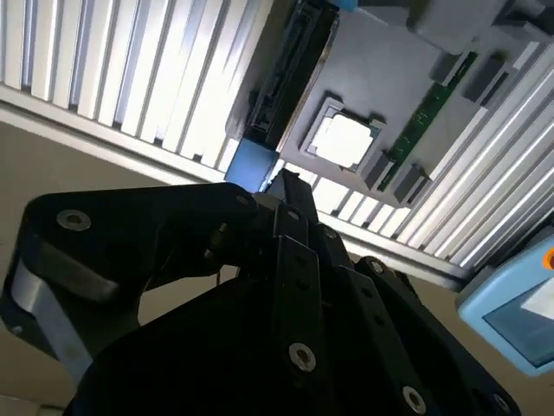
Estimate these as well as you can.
Estimate, in the real 3D scene, the distance from the tray at <381, 78> to the disk at <289, 74>. Answer in m. approx. 0.168 meters
What depth would a depth sensor at the camera report for the disk at <289, 74>? Answer in m. approx. 0.154 meters
Which of the two, the spot at <209, 111> or the spot at <465, 366>, is further from the camera? the spot at <209, 111>
Is the narrow green circuit strip at <428, 108> nearer than 0.2 meters to the camera or not? no
Estimate the true distance between the narrow green circuit strip at <428, 108> and the spot at <465, 366>. Answer in m. approx. 0.258 meters
I want the one farther from the camera, the tray at <381, 78> or the spot at <63, 231>. the tray at <381, 78>
